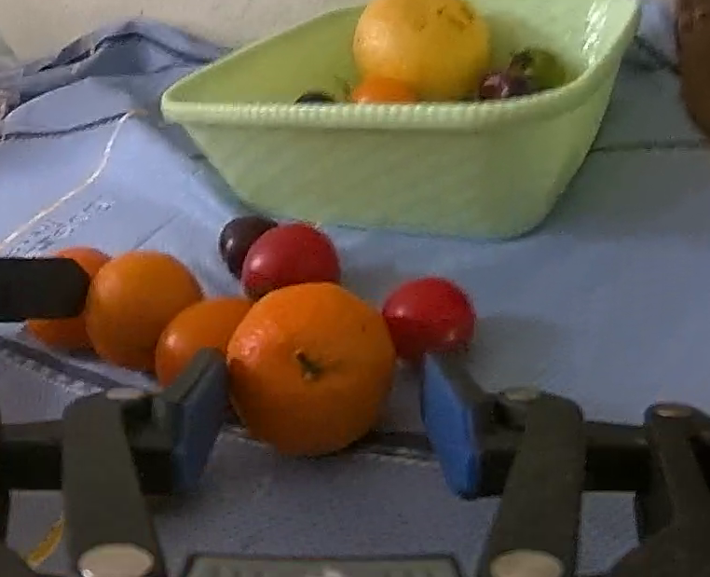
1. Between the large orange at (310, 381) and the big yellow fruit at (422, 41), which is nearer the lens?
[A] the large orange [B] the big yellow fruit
A
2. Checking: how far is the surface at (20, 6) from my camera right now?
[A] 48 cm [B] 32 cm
A
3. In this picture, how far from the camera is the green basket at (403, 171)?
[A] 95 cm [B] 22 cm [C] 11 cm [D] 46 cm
B
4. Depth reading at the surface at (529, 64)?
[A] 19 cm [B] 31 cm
B
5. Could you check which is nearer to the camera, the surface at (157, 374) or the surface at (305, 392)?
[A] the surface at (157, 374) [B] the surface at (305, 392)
B
